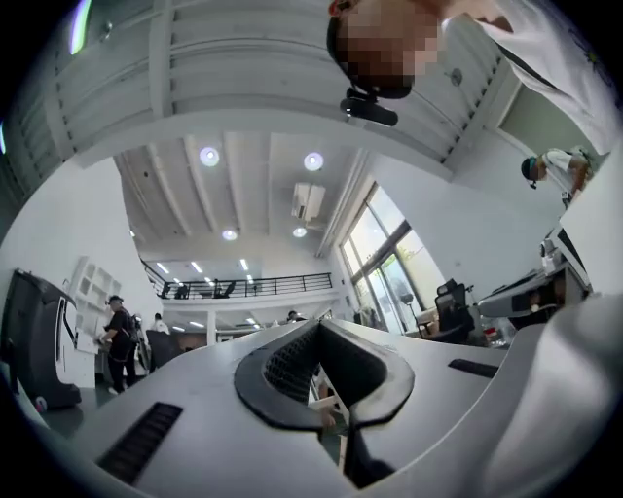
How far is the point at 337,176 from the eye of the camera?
466.7 cm

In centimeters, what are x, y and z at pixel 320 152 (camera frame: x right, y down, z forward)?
(19.8, -291.7, 395.9)

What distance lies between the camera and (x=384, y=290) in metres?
3.850

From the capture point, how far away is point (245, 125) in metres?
0.926

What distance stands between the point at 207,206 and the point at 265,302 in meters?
4.139

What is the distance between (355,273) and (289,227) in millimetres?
3312

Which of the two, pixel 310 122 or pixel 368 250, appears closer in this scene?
pixel 310 122

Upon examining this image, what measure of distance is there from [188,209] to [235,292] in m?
3.750

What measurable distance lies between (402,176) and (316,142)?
2.568 metres

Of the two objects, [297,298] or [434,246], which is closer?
[434,246]

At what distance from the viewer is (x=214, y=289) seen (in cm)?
509.5

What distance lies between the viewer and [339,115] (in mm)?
1167

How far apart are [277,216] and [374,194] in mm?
3658

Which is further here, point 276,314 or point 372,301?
point 276,314

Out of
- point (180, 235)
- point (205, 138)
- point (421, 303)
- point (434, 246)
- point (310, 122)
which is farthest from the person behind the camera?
point (180, 235)

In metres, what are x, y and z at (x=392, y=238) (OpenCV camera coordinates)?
(1.989, -0.257, 3.463)

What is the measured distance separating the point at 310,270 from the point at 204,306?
4312 mm

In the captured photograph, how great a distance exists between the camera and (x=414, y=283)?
294.5 centimetres

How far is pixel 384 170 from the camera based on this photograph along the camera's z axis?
3.245 meters

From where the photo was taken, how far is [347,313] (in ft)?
16.768

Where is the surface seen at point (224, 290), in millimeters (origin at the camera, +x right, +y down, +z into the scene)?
(-3644, 1689, 5328)

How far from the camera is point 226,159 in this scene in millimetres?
3563

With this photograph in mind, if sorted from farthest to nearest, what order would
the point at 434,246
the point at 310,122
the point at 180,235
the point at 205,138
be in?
the point at 180,235
the point at 205,138
the point at 434,246
the point at 310,122
